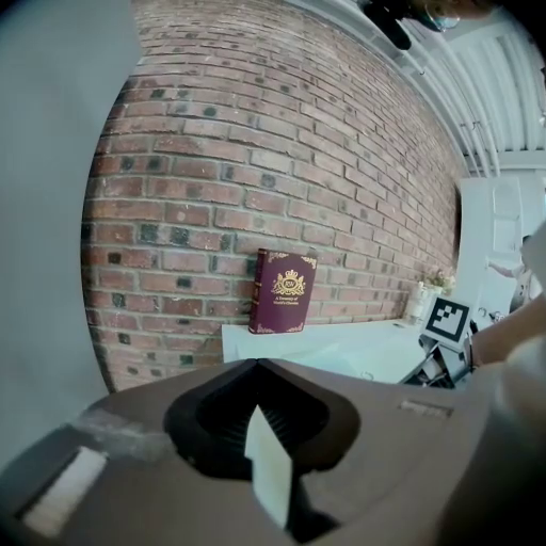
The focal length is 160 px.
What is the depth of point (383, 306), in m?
0.594
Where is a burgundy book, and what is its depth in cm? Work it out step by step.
Pixel: (284, 275)
Endpoints: (276, 332), (288, 253)
Apparent size = sqrt((288 - 276)**2 + (332 - 253)**2) = 80 px
Physical size ~ 21.1 cm
Depth = focal length * physical size / apparent size = 160 * 21.1 / 80 = 42.2 cm
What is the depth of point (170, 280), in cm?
37.7
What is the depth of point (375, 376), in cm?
25.8
